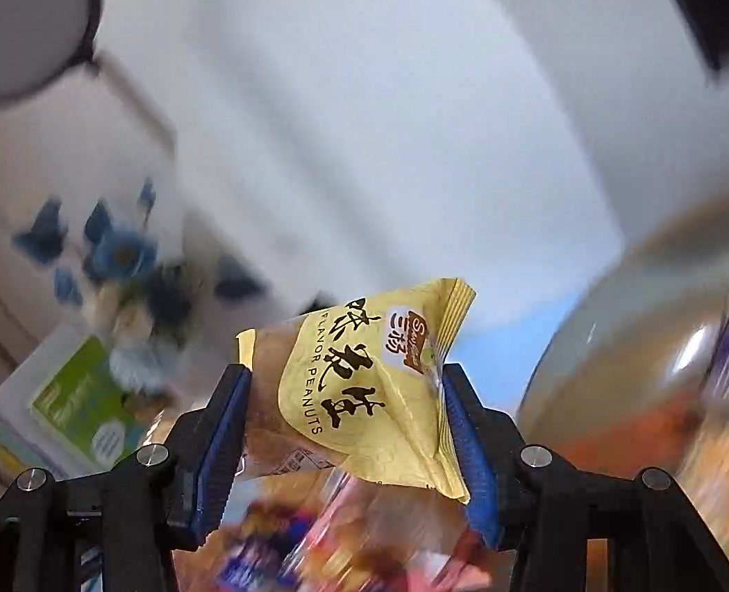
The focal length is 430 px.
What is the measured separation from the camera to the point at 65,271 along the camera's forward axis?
0.47 m

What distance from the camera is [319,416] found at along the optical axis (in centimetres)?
10.5

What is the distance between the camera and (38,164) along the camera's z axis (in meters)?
0.45

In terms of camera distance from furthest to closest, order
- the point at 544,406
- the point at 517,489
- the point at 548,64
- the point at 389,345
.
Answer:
the point at 548,64 → the point at 544,406 → the point at 389,345 → the point at 517,489

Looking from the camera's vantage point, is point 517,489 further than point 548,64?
No

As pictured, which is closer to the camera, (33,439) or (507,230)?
(507,230)

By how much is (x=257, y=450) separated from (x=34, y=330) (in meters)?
0.91

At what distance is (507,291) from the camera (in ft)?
1.31

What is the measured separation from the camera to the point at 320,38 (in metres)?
0.30

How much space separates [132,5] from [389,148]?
30.6 cm

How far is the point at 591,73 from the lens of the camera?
26.7 centimetres

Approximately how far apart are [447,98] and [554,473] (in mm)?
307

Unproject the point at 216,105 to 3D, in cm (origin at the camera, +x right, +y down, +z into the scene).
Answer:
(-13.9, -17.9, 35.7)

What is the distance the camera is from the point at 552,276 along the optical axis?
14.87 inches

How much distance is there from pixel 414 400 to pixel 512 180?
288mm

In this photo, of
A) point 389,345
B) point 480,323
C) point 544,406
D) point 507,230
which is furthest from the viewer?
point 480,323

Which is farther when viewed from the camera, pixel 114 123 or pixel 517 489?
pixel 114 123

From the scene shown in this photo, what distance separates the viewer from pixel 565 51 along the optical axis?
0.26 metres

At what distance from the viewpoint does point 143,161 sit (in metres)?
0.41

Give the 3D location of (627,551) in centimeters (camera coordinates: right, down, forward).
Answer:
(4.9, 4.8, 5.7)

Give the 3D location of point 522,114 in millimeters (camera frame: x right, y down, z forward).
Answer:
(128, -141, 303)

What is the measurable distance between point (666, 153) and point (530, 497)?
348 mm

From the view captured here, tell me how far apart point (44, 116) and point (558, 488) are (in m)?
0.62
